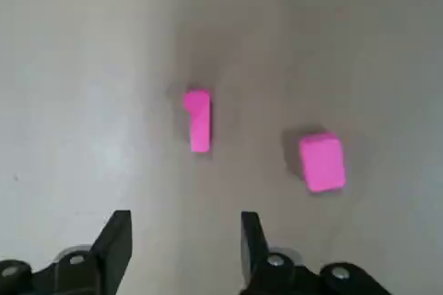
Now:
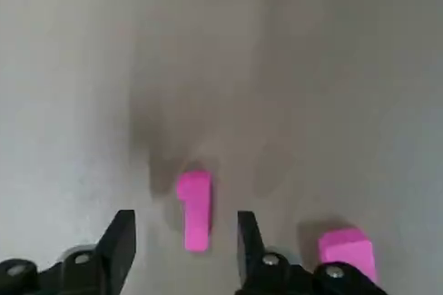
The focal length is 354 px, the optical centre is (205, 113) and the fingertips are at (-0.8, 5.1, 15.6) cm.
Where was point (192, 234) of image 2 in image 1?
[196, 137]
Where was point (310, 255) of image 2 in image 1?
[292, 157]
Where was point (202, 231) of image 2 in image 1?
[205, 135]
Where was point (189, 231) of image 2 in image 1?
[193, 135]
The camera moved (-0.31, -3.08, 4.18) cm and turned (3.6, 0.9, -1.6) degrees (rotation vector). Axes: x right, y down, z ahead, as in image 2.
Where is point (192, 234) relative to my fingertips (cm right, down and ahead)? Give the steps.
In image 1: (196, 137)
Lens distortion: small
Without the rotation = (196, 137) rotated by (-3.6, -0.9, 1.6) degrees = (189, 159)
Disparity in y = 159 − 234 = -75 px
Pixels from centre = 159 − 113 = 46 px
Depth = (focal length × move down − pixels from centre × move ahead) / disparity = (354 × (-3.08) − 46 × 4.18) / (-75) = (-1090.32 − 192.28) / (-75) = -1282.6 / (-75) = 17.1 cm
Right of the camera = (x − centre x) × depth / focal length = (192 − 205) × 17.1 / 354 = -0.6 cm
Down from the camera = (y − centre y) × depth / focal length = (234 − 113) × 17.1 / 354 = 5.8 cm
Offset = (right, down, depth) − fingertips = (-0.6, 5.8, 17.1) − (-0.8, 5.1, 15.6) = (0.2, 0.7, 1.5) cm
Between the fingers? maybe
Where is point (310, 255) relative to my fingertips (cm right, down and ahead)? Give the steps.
In image 1: (292, 157)
Lens distortion: small
Without the rotation = (292, 157) rotated by (-3.6, -0.9, 1.6) degrees = (285, 182)
Disparity in y = 182 − 255 = -73 px
Pixels from centre = 182 − 113 = 69 px
Depth = (focal length × move down − pixels from centre × move ahead) / disparity = (354 × (-3.08) − 69 × 4.18) / (-73) = (-1090.32 − 288.42) / (-73) = -1378.74 / (-73) = 18.9 cm
Right of the camera = (x − centre x) × depth / focal length = (310 − 205) × 18.9 / 354 = 5.6 cm
Down from the camera = (y − centre y) × depth / focal length = (255 − 113) × 18.9 / 354 = 7.6 cm
Offset = (right, down, depth) − fingertips = (5.6, 7.6, 18.9) − (-0.8, 5.1, 15.6) = (6.4, 2.5, 3.3) cm
Between the fingers? no
